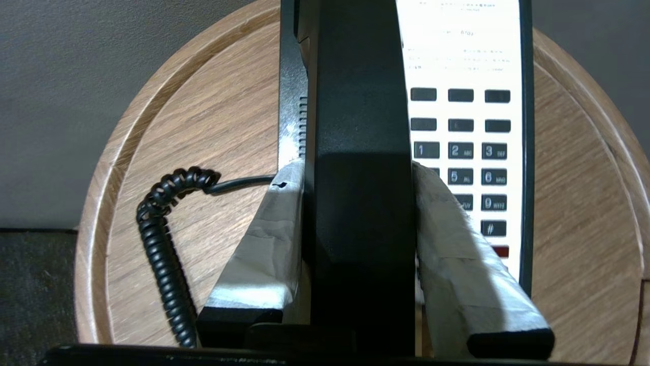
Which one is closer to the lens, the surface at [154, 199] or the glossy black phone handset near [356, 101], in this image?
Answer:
The glossy black phone handset near [356, 101]
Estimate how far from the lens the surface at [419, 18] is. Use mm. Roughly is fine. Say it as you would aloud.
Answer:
One hundred eighty-eight millimetres
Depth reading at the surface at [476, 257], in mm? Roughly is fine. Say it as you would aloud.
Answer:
Seventy-three millimetres
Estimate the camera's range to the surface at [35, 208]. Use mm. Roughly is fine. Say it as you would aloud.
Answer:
Five hundred fifty-six millimetres
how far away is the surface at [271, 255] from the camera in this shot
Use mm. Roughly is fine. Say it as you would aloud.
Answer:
Seventy-four millimetres
